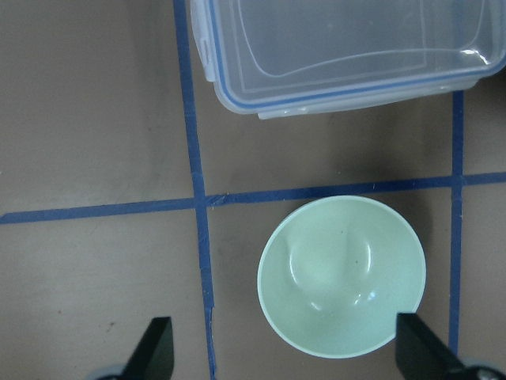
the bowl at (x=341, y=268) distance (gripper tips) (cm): 20.0
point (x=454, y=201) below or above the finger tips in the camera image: above
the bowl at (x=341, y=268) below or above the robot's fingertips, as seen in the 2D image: above
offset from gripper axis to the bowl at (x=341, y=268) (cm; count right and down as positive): (7.0, 3.7)
